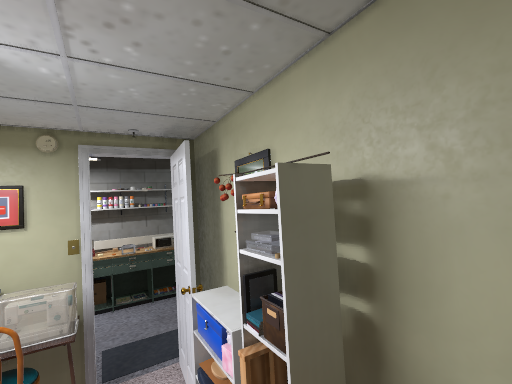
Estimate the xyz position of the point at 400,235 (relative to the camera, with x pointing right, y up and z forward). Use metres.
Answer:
(0.484, -0.146, 0.878)

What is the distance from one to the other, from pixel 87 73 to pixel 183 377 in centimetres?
249.6

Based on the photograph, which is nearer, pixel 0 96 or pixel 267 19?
pixel 267 19

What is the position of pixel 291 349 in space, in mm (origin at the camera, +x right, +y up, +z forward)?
(111, -493, 820)

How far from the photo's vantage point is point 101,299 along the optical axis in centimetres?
408.1

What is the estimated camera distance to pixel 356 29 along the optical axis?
100.1cm

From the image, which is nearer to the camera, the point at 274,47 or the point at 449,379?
the point at 449,379

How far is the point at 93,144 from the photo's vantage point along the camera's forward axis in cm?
228.1

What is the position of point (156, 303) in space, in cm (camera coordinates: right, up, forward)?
(-159.6, -178.9, 420.5)

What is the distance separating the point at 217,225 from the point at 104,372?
1.81m

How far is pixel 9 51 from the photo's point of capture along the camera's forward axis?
110.4 centimetres

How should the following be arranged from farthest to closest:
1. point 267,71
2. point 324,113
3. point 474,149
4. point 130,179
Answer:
point 130,179 → point 267,71 → point 324,113 → point 474,149

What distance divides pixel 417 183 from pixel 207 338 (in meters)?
1.40

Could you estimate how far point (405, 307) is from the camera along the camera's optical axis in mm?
870

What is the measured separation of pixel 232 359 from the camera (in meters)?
1.20

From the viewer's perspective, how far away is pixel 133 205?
450.1 centimetres

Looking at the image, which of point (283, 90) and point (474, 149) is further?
point (283, 90)

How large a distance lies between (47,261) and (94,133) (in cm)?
110.9

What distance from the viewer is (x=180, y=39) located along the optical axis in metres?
1.09

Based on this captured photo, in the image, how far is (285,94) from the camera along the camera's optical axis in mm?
1389

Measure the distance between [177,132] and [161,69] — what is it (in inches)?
46.21

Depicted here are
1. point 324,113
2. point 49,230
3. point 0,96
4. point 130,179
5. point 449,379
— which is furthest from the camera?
point 130,179

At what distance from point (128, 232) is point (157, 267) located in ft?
2.81
